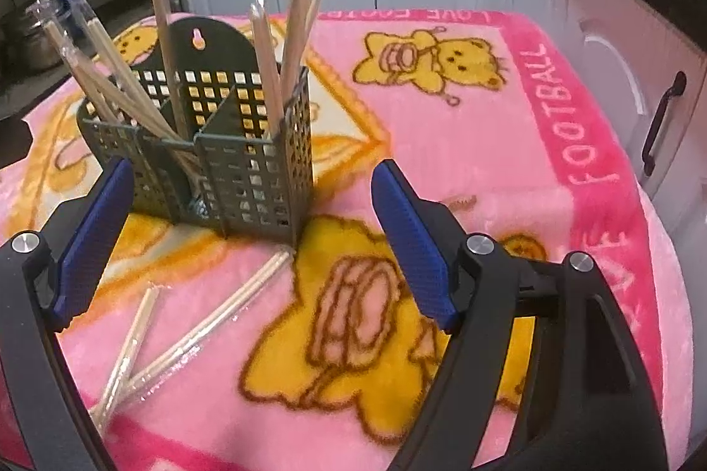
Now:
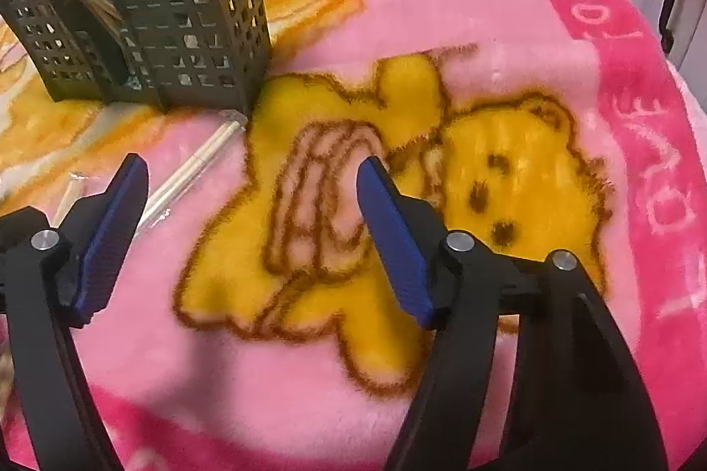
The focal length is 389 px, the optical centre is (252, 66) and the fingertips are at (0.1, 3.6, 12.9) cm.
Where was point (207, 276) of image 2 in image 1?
[264, 366]
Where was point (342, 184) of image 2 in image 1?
[365, 304]
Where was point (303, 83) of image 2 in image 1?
[339, 224]
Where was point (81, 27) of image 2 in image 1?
[162, 166]
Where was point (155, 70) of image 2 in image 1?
[224, 208]
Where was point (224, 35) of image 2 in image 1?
[287, 192]
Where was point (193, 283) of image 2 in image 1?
[254, 370]
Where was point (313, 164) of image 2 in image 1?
[344, 288]
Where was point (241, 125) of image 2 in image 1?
[291, 255]
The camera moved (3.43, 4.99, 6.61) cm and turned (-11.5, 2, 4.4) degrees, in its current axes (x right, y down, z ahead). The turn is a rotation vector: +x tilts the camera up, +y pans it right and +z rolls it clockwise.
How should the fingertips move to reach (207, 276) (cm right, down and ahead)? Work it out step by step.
Match in image 1: (264, 366)
Lens distortion: too large to triangulate
Depth by eye ≈ 16.0 cm
Right of the camera ≈ -2.1 cm
Down from the camera ≈ 9.7 cm
Offset = (right, down, depth) - fingertips = (-2.1, 9.7, 16.0) - (0.1, 3.6, 12.9) = (-2.2, 6.1, 3.1) cm
If I closed now, would that point be between the fingertips? no
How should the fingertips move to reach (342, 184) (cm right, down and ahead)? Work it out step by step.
Match in image 1: (365, 304)
Lens distortion: too large to triangulate
Depth by eye ≈ 18.5 cm
Right of the camera ≈ 4.5 cm
Down from the camera ≈ 5.9 cm
Offset = (right, down, depth) - fingertips = (4.5, 5.9, 18.5) - (0.1, 3.6, 12.9) = (4.4, 2.3, 5.6) cm
If I closed now, would that point be between the fingertips? no
